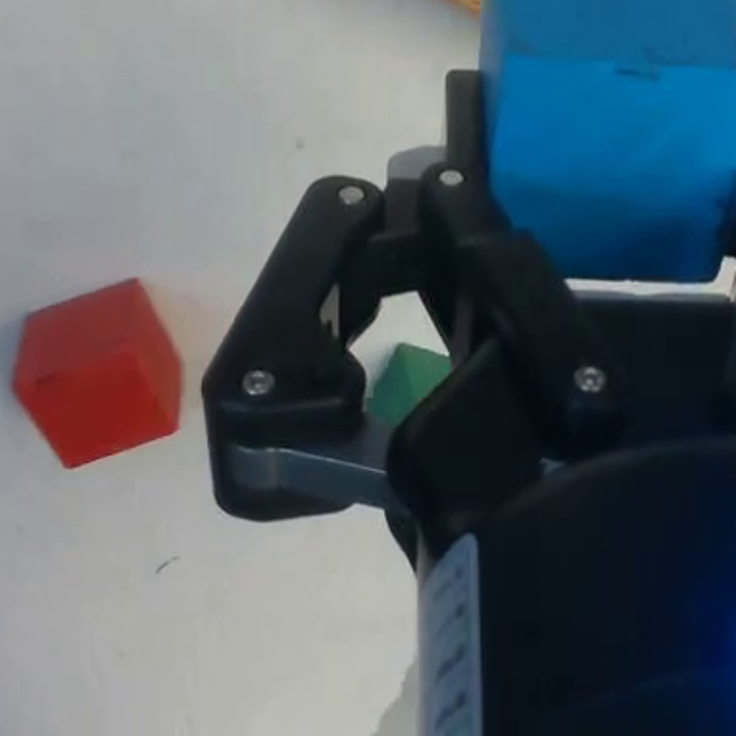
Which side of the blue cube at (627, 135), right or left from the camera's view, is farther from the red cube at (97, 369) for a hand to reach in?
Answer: right
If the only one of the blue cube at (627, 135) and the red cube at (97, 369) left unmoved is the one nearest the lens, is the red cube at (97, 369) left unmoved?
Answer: no
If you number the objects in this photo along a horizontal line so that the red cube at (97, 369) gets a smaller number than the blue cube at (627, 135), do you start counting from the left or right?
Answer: left
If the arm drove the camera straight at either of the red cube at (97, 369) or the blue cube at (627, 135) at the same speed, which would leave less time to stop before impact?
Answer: the blue cube
